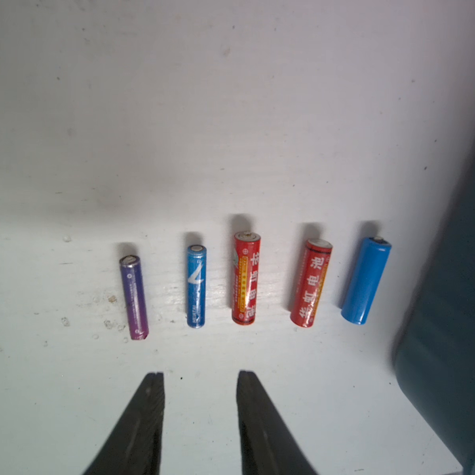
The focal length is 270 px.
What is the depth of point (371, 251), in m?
0.15
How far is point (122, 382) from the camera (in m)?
0.16
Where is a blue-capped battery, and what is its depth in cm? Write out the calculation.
Pixel: (374, 248)
Edge pixels: (351, 322), (379, 237)
Size in the image = sqrt((379 - 351)**2 + (322 - 237)**2) = 89 px
Actual size ~ 5.0 cm
Depth = focal length * actual size / size in the image = 270 * 5.0 / 89 = 15.2 cm
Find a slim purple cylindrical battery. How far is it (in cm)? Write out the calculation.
Pixel: (129, 263)
Edge pixels: (129, 255), (139, 339)
Size in the image = sqrt((139 - 129)**2 + (339 - 255)**2) = 85 px
Actual size ~ 4.3 cm
Depth = focal length * actual size / size in the image = 270 * 4.3 / 85 = 13.7 cm
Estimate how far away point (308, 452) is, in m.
0.22
